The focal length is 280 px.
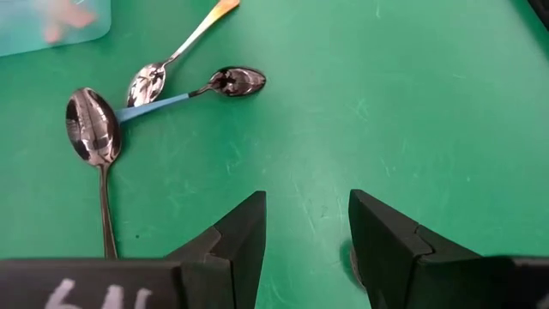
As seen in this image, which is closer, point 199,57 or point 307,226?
point 307,226

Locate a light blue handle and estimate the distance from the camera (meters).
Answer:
[154, 105], 0.261 meters

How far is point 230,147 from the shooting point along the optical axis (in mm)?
261

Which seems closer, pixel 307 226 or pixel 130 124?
pixel 307 226

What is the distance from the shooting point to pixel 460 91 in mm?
283

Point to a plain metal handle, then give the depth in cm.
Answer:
(105, 202), 23.4 cm

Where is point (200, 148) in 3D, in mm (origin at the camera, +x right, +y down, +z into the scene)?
(-72, -6, 260)

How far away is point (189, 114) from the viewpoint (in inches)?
10.73

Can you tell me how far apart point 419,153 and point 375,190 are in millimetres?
58

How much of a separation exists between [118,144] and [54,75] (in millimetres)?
125

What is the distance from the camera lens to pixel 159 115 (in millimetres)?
272

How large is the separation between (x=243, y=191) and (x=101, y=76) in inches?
7.44

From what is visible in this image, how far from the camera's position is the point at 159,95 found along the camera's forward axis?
0.877ft

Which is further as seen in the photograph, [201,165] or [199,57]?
[199,57]

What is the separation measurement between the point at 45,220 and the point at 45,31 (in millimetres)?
186

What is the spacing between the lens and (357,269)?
21.1cm

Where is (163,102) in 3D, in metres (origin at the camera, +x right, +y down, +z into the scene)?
(-0.108, -0.050, 0.263)

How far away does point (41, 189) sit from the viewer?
0.244 m

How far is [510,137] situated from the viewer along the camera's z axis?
0.265 meters
